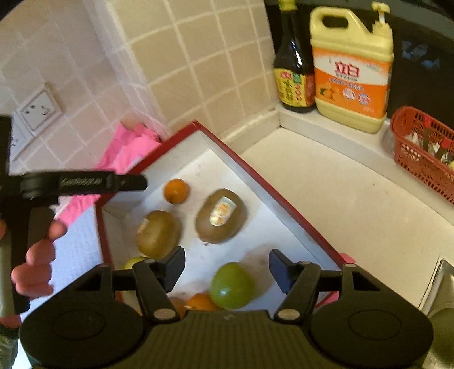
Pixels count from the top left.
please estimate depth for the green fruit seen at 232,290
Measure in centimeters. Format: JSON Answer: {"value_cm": 18.9}
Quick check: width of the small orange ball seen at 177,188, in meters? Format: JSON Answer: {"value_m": 0.038}
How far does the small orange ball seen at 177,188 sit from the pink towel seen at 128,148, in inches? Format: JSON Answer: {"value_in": 8.1}
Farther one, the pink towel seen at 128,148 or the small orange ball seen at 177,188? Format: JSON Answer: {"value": "pink towel"}
